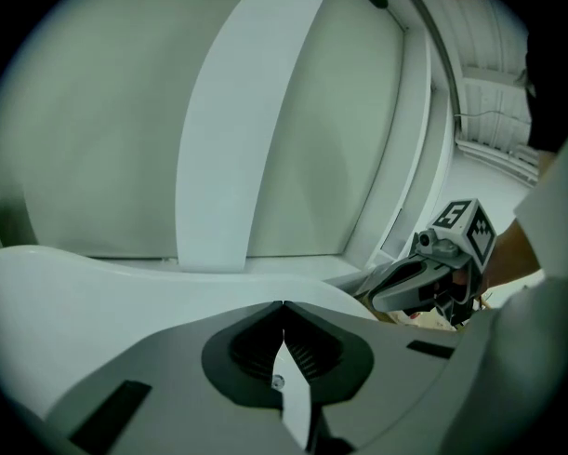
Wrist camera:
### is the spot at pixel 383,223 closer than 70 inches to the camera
Yes

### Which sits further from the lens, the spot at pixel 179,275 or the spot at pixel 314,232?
The spot at pixel 314,232

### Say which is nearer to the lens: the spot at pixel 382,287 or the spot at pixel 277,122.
The spot at pixel 382,287

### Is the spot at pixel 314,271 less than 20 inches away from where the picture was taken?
No

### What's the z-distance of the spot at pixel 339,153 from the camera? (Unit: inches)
24.9 inches

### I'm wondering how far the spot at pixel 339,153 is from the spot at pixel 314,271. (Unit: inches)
24.9 inches

